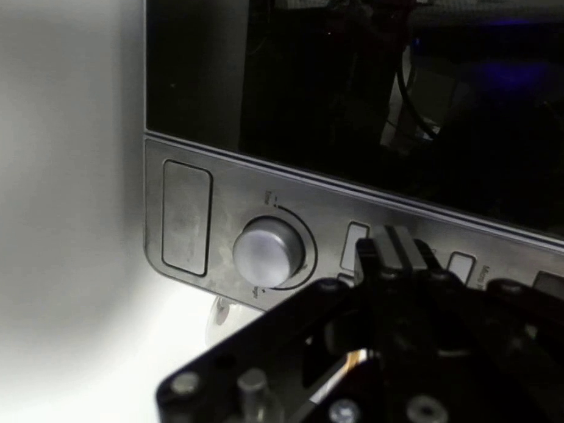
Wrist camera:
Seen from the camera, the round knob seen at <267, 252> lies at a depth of 20.3cm.
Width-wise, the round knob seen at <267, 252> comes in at 3.4cm.
